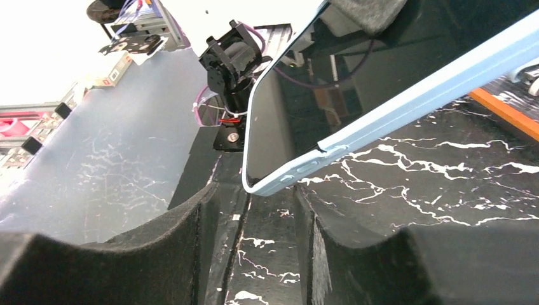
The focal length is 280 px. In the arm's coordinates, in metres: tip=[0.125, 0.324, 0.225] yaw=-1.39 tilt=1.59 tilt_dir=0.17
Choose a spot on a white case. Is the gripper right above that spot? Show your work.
White case: pixel (510, 49)
Going straight down, the gripper lands at: (255, 187)
Offset right in the image ≈ 0.074 m
Offset up in the image ≈ -0.033 m (measured parallel to the ground, though from here the point appears above the landing spot)
Image right, in the arm's axes = (cos(yaw), sin(yaw)) = (cos(-1.39), sin(-1.39)) = (0.180, -0.984)
Image up, in the arm's axes = (-sin(yaw), cos(yaw)) = (0.984, 0.180)
Move = offset right × image right + offset up × image up = 0.074 × (0.180, -0.984) + (-0.033) × (0.984, 0.180) = (-0.019, -0.079) m
Goal = tip + move = (0.125, 0.324) + (-0.019, -0.079) = (0.106, 0.245) m
Distance to move = √((-0.019)² + (-0.079)²) = 0.081 m
Lined up (within 0.02 m)? 0.081 ≥ 0.02, so no
